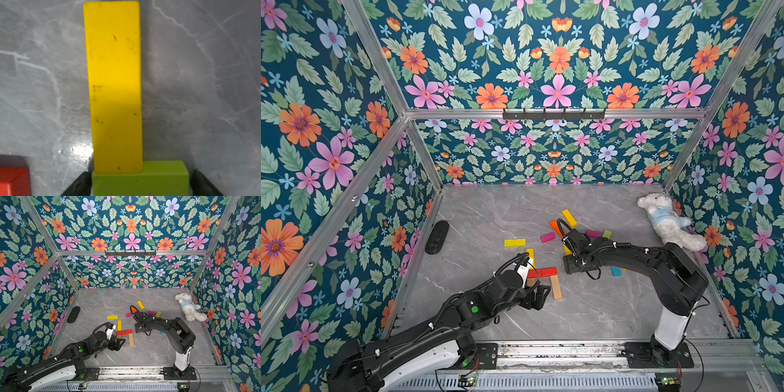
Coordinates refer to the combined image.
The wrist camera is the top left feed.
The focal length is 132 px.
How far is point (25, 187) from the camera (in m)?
0.095
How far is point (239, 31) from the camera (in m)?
0.081
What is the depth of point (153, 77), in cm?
8.6
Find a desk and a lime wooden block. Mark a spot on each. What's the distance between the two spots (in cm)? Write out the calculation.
Desk: pixel (4, 70), depth ≈ 8.8 cm
Lime wooden block: pixel (141, 193), depth ≈ 8.3 cm
Offset in the image plane ≈ 11.7 cm
Depth offset = 8.8 - 8.3 = 0.5 cm
Straight-line distance = √(offset in the image plane² + depth offset²) = √(11.7² + 0.5²) = 11.7 cm
